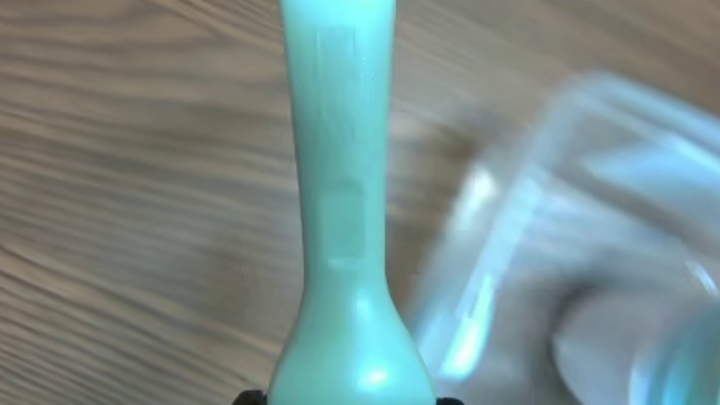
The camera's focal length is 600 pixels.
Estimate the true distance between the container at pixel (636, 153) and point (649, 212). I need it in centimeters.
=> Roughly 3.0 cm
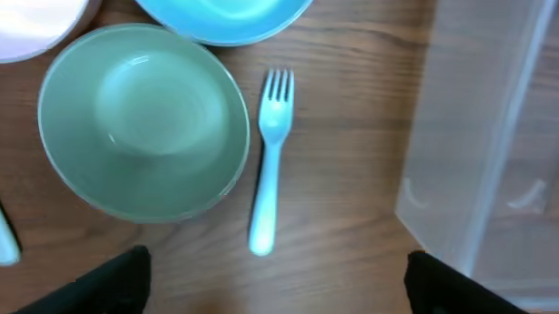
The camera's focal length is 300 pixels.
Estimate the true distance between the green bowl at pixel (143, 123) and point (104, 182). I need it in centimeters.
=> Roughly 5.0 cm
